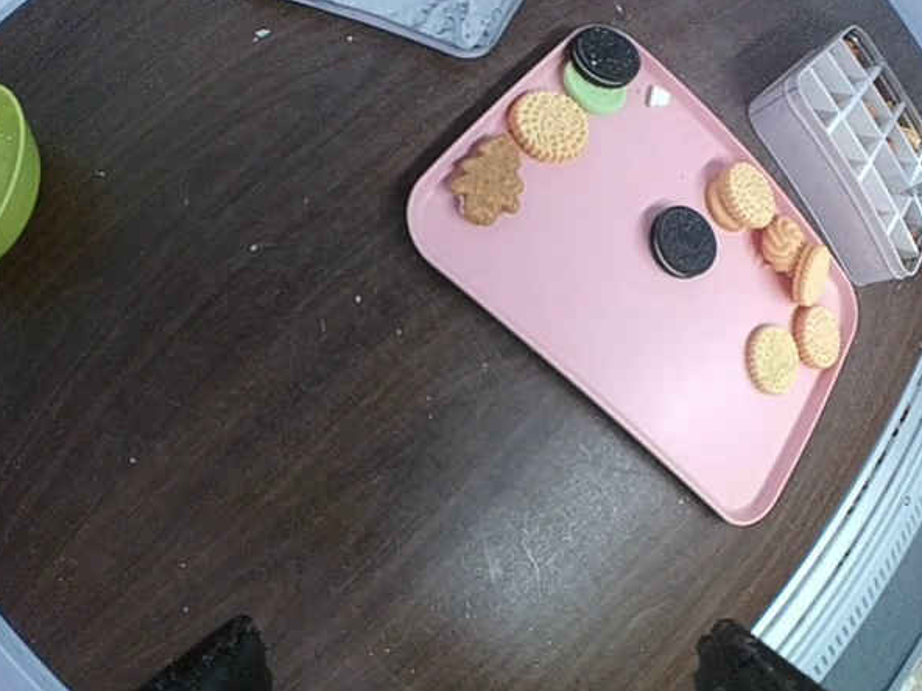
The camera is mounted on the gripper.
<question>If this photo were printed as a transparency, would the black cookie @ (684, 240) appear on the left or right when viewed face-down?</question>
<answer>left</answer>
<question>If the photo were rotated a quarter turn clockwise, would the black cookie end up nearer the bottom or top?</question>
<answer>bottom</answer>
